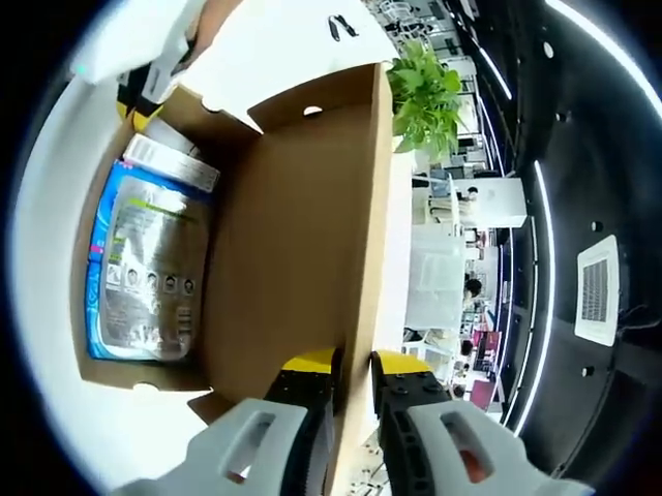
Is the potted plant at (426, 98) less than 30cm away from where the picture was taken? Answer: no
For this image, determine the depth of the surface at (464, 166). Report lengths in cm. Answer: approx. 468.9cm
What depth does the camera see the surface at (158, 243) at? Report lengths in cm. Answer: approx. 15.8cm
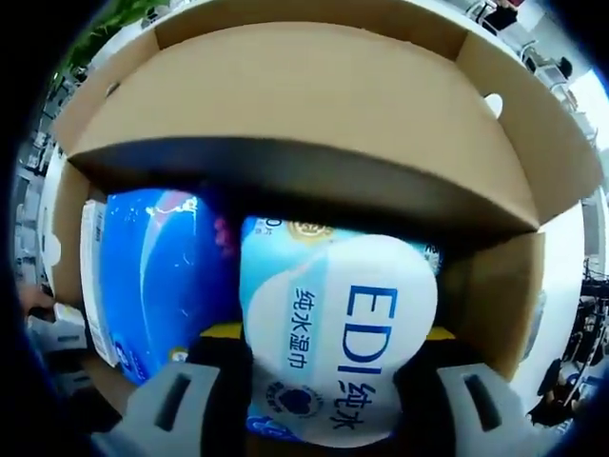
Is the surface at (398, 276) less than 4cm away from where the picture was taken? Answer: no
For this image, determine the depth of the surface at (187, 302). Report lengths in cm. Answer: approx. 7.7cm
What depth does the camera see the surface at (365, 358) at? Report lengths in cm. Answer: approx. 6.8cm
